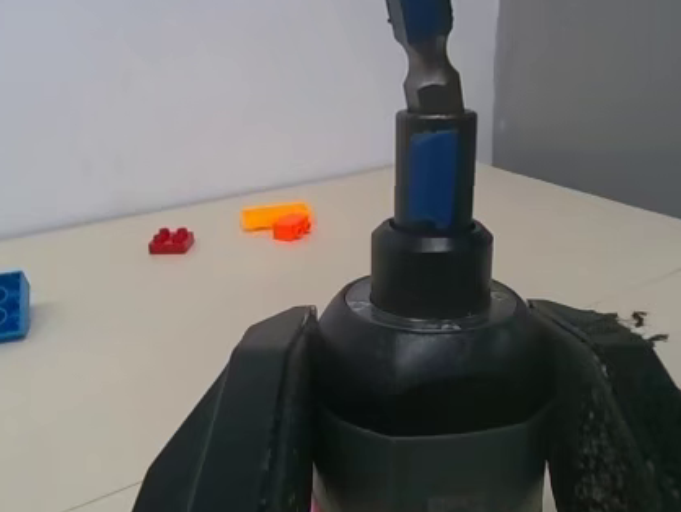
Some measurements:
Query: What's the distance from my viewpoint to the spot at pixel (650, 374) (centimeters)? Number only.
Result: 6.9
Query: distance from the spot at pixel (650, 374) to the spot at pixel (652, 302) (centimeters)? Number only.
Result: 40.3
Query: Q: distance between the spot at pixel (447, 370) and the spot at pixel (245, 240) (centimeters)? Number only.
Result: 51.2
